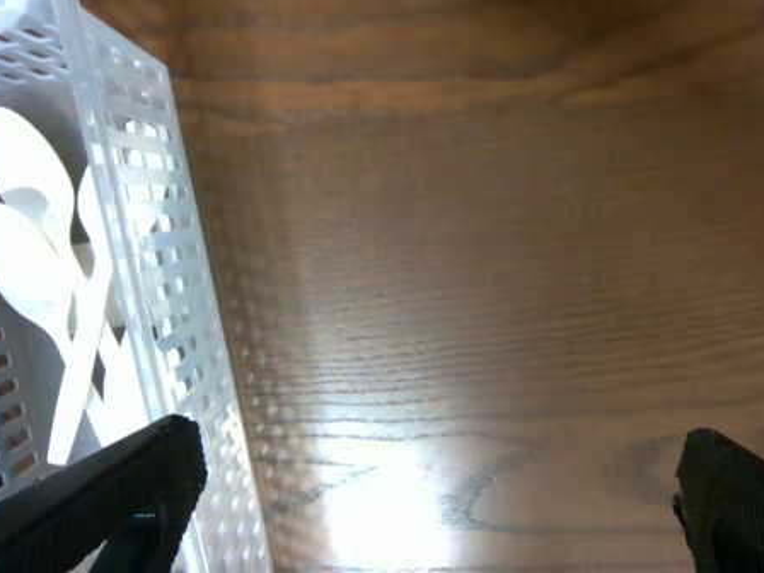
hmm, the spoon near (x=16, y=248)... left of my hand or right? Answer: left
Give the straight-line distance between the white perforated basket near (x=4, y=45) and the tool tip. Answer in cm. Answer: 24.3 cm
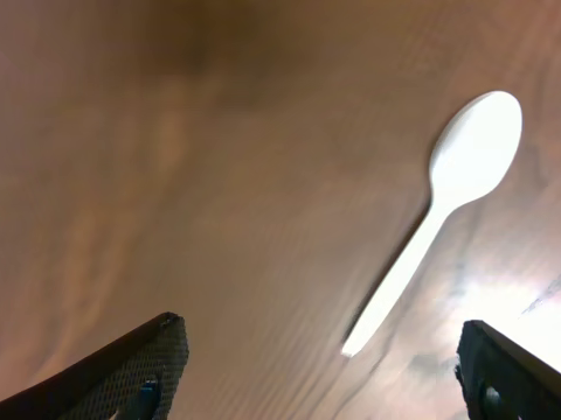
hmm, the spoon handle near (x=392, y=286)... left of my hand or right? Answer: right
